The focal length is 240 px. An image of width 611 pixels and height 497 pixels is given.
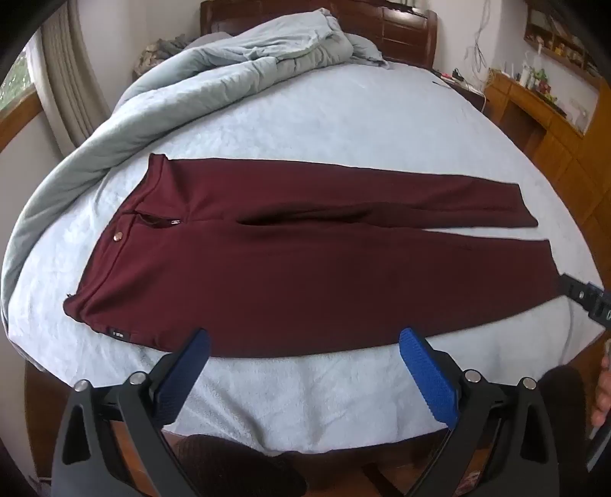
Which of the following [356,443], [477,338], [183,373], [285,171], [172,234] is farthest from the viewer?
[285,171]

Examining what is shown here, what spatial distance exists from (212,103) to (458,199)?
2.346ft

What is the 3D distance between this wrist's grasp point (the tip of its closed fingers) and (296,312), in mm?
132

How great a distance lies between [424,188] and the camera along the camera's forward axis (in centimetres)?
38.1

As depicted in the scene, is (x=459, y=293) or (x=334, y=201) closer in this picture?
(x=459, y=293)

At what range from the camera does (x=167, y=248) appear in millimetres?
288

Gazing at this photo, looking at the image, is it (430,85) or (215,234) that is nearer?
(215,234)

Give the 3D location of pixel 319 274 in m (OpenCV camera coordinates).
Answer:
(0.019, 0.017, 0.288)

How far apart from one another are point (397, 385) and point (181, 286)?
28.0cm

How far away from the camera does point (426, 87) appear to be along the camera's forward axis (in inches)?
32.46

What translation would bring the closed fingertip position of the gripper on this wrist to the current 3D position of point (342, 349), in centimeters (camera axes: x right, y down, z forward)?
(4.3, 6.1, 10.9)

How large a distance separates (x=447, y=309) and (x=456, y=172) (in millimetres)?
365

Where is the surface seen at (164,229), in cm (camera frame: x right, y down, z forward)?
(-20.8, -4.7, 30.5)

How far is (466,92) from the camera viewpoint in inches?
42.24

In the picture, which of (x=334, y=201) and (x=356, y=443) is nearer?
(x=356, y=443)

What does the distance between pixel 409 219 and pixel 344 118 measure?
16.12 inches

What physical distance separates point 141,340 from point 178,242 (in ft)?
0.471

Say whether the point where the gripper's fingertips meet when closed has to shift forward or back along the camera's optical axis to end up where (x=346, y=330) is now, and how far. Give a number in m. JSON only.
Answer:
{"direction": "forward", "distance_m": 0.120}

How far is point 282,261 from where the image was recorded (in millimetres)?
295

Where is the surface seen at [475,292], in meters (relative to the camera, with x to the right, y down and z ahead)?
(0.251, 0.047, 0.273)

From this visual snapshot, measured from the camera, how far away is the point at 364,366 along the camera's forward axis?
0.230 m

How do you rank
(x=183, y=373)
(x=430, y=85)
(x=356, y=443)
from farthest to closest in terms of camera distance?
1. (x=430, y=85)
2. (x=356, y=443)
3. (x=183, y=373)

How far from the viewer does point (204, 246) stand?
29.5cm

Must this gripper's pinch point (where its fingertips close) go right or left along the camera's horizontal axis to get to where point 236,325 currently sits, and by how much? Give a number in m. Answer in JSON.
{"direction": "left", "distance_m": 0.075}

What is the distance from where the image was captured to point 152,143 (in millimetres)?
508

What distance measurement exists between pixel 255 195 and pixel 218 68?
76.4cm

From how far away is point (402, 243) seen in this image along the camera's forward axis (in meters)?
0.318
